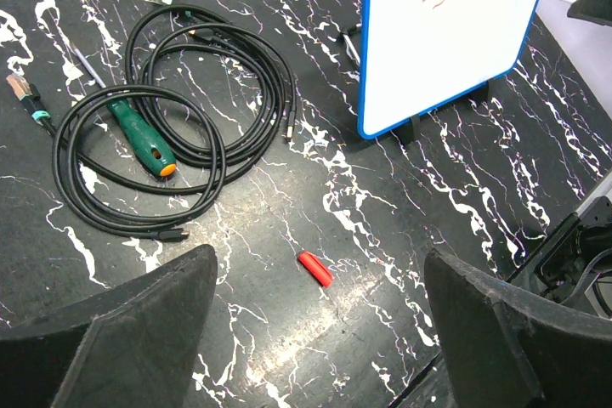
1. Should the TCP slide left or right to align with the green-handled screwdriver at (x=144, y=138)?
left
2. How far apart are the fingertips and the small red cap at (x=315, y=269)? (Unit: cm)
22.6
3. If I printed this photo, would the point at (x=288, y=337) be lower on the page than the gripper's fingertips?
yes
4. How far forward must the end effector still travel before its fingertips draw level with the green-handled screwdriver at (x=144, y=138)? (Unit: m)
0.177
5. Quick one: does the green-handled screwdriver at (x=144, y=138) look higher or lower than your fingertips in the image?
higher
